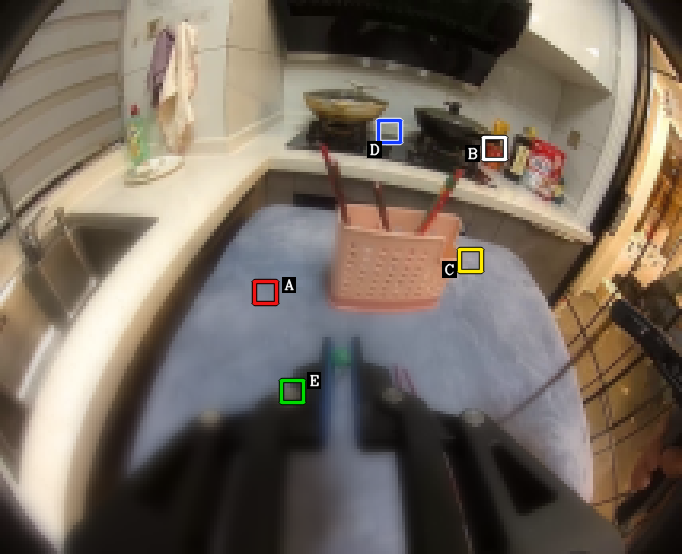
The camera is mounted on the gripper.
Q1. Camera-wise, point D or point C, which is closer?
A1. point C

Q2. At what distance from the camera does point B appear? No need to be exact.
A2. 95 cm

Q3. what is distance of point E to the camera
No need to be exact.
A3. 8 cm

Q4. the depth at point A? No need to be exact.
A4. 40 cm

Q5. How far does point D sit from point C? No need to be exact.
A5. 87 cm

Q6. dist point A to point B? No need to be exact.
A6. 116 cm

